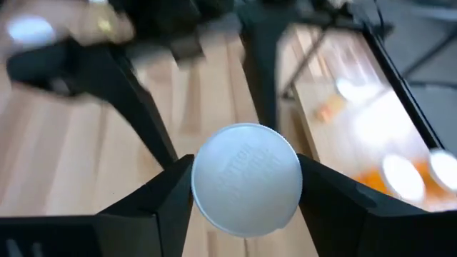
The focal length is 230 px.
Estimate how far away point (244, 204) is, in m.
0.088
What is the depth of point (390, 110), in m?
0.378
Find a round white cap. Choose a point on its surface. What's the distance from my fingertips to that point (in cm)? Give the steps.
Where the fingertips would meet: pixel (250, 166), depth ≈ 10.9 cm
Round white cap: pixel (246, 170), depth ≈ 9.2 cm
Ahead = object depth - fingertip depth = 9.2 - 10.9 = -1.7 cm
Right of the fingertips ≈ -0.3 cm
Down from the fingertips ≈ -0.1 cm
Total distance = √(ahead² + right² + down²) = √((-1.7)² + (-0.3)² + (-0.1)²) = 1.7 cm
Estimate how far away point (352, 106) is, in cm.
36.5
